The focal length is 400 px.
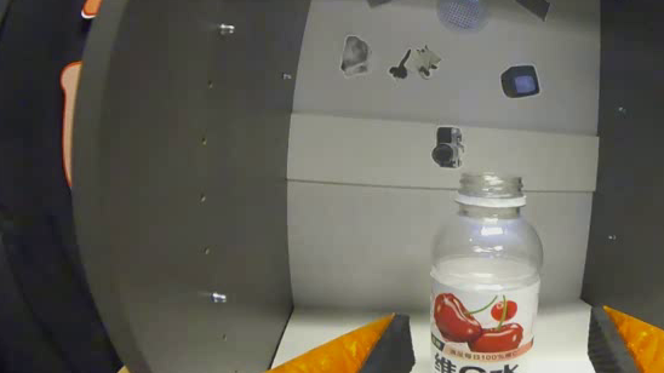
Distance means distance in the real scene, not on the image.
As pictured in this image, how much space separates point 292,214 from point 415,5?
0.290 meters

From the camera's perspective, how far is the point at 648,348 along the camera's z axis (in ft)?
0.280

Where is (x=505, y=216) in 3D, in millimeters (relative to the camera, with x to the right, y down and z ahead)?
(91, 20, 191)

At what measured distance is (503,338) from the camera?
18.6 cm

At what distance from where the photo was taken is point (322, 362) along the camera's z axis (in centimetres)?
12.0

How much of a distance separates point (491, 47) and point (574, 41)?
110mm

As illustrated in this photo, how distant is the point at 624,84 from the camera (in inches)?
12.11

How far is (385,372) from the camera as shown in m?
0.122

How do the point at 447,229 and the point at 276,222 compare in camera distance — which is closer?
the point at 447,229

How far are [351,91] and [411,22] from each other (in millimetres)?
109

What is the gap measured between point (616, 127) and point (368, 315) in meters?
0.365

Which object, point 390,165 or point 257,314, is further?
point 390,165

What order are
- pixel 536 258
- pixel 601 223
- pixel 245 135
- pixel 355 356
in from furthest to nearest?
1. pixel 601 223
2. pixel 245 135
3. pixel 536 258
4. pixel 355 356

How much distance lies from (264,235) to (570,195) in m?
0.326

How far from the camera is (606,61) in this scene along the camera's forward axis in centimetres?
34.0

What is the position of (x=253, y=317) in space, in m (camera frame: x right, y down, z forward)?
(-0.070, 0.115, 0.290)

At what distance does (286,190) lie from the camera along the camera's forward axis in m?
0.411

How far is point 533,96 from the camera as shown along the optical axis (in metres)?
0.370

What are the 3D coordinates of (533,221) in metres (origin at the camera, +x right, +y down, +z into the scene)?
(0.216, 0.048, 0.380)

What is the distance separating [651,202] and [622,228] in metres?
0.056

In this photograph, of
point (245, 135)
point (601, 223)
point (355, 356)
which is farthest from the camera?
point (601, 223)

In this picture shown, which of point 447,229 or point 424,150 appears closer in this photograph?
point 447,229

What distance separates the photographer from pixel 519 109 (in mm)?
373
